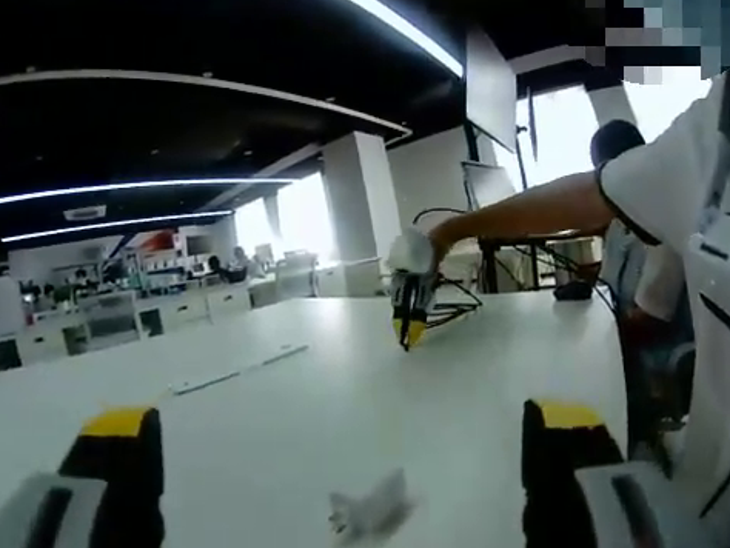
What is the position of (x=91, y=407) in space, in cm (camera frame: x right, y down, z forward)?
(-45.8, 23.9, 37.2)

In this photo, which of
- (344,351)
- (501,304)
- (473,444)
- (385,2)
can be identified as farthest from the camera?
(385,2)

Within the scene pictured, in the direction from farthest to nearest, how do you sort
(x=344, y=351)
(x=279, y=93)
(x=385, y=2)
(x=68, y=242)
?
(x=68, y=242)
(x=279, y=93)
(x=385, y=2)
(x=344, y=351)

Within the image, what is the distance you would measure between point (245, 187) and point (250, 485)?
21.788ft

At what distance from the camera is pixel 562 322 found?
0.510 m

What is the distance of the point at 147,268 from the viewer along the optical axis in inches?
198.14

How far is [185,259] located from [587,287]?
5740 millimetres

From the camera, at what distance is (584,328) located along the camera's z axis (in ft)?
1.484

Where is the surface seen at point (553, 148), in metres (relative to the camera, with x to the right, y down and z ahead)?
(2.927, -1.849, 4.086)

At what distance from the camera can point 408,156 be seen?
571.6cm

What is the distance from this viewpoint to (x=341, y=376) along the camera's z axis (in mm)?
485

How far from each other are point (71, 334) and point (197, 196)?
4.921 metres

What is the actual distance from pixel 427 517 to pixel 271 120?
180.25 inches

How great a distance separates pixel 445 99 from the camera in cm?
431.7

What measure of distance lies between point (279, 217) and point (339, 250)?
2019 millimetres

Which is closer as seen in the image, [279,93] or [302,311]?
[302,311]

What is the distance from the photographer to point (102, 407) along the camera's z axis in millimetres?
378

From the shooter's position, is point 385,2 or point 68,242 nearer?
point 385,2

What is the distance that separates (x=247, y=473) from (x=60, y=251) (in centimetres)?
713.9

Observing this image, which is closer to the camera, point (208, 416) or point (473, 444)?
point (473, 444)

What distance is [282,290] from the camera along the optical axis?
282.8cm

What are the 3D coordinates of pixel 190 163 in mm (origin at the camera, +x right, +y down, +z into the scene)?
(-2793, -1769, 4474)

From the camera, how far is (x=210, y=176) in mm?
5241
